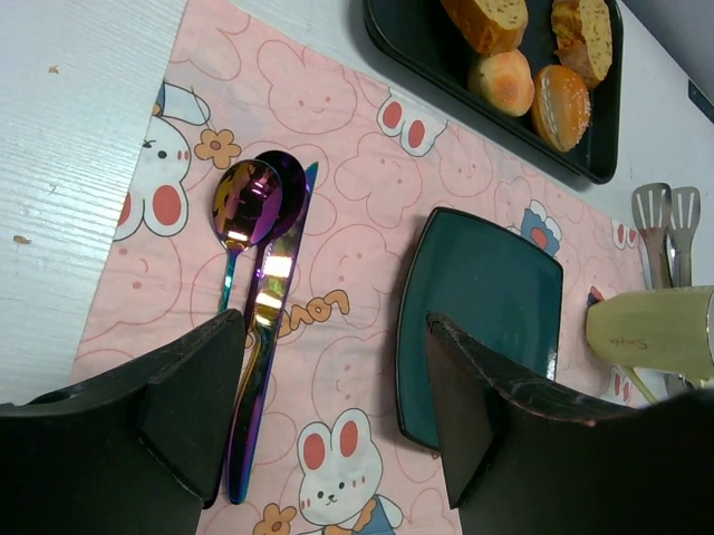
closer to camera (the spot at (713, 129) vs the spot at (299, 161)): spot at (299, 161)
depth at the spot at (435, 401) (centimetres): 12.8
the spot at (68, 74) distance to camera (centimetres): 22.7
